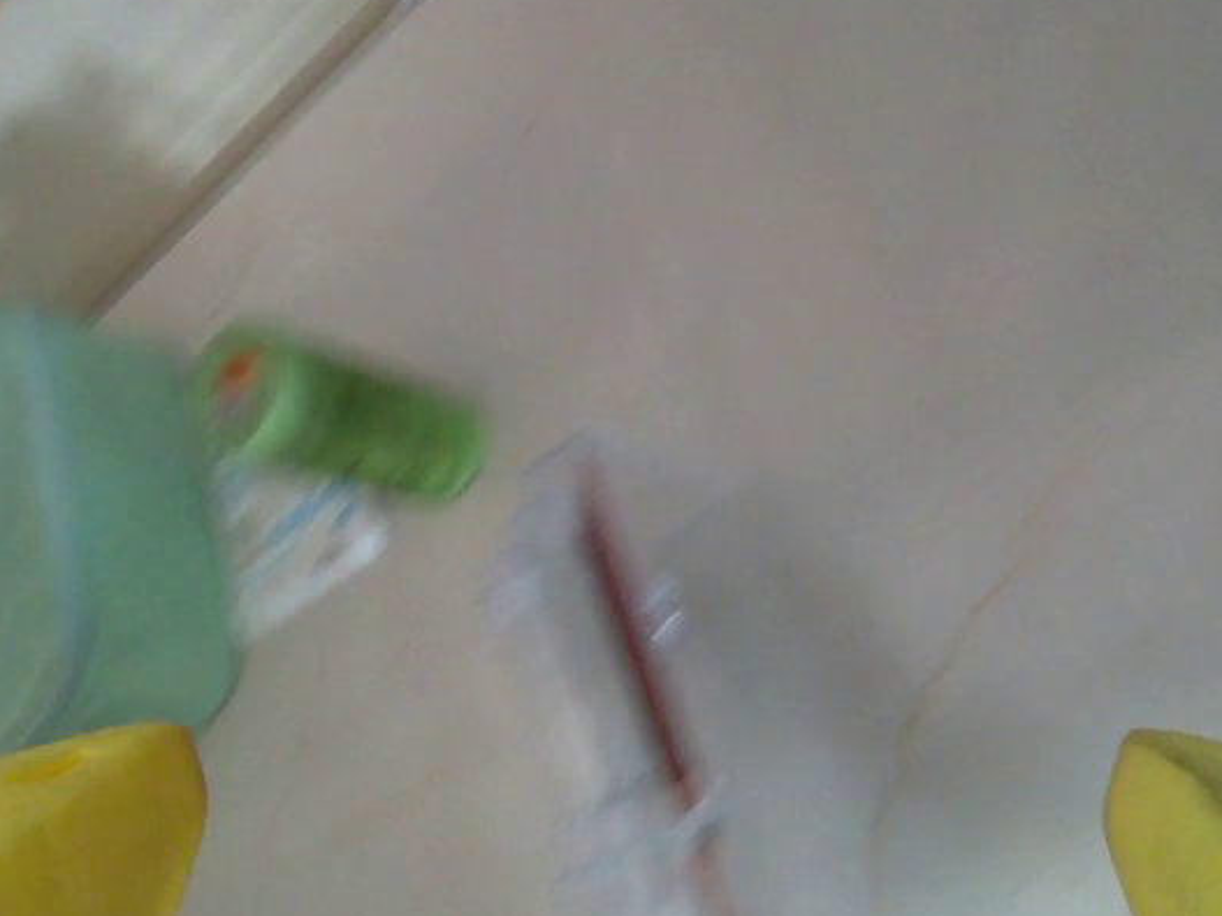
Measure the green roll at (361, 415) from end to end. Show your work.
Actual size ≈ 11.4 cm
Endpoints: (196, 380), (484, 442)
Size in the image = √((484 − 196)² + (442 − 380)²) = 295 px
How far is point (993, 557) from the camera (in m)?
0.280
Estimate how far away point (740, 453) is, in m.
0.328
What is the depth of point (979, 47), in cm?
31.7
